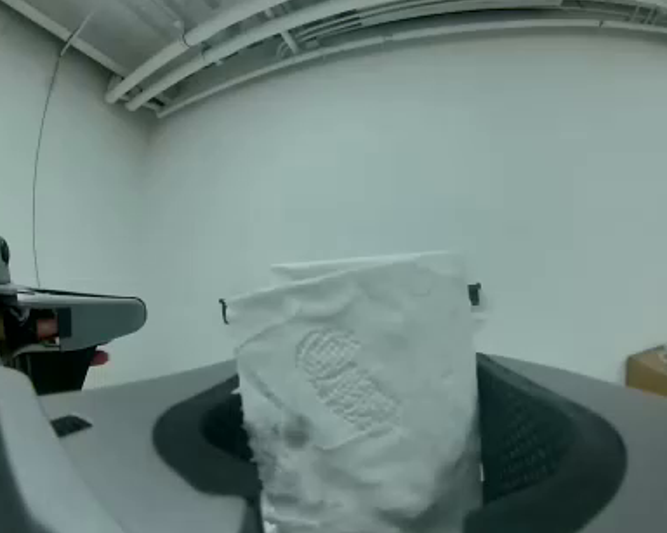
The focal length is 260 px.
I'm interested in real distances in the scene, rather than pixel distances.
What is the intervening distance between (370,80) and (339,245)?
91.9cm

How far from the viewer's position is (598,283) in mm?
801

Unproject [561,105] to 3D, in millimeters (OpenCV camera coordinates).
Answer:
(1098, -775, 819)

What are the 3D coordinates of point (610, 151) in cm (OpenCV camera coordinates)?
(130.0, -50.9, 73.5)

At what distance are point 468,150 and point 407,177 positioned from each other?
320 millimetres

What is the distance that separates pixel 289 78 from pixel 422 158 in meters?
1.014

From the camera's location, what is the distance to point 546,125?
863 millimetres

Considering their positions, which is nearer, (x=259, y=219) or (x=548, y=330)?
(x=548, y=330)

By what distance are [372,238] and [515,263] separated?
2.132 feet

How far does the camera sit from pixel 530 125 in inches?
35.21

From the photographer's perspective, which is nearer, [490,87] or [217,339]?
[490,87]

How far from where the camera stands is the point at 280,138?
1.401 meters

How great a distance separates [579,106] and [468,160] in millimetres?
696

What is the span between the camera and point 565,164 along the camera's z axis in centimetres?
83.9

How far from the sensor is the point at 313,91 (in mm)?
1330

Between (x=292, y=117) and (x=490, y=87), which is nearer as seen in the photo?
(x=490, y=87)

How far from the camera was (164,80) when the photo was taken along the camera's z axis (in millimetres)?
1390

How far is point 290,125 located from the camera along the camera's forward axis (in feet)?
4.521

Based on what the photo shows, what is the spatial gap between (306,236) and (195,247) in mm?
796

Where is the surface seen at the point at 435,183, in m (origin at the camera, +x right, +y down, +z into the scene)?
(0.453, -0.374, 1.080)

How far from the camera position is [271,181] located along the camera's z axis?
1.412 meters
